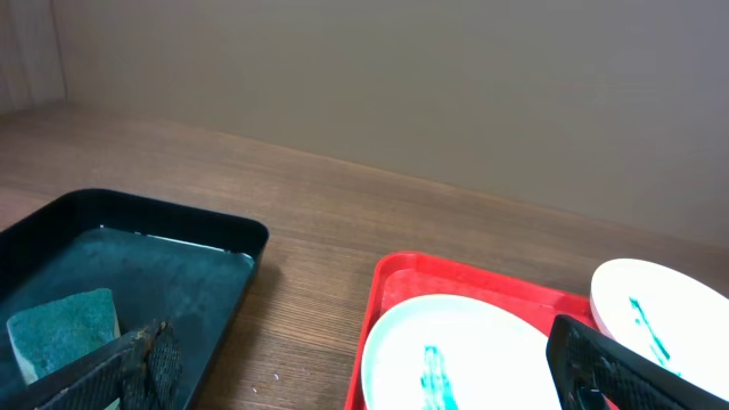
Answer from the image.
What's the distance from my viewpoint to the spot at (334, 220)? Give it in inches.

The depth is 18.0 in.

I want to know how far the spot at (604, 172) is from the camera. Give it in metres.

0.591 m from the camera.

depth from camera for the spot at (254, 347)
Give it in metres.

I'd say 0.281 m.

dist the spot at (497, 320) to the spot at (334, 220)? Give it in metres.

roughly 0.218 m

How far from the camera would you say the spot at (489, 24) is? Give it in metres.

0.503 m, roughly.

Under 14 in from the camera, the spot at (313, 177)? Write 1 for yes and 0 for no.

0

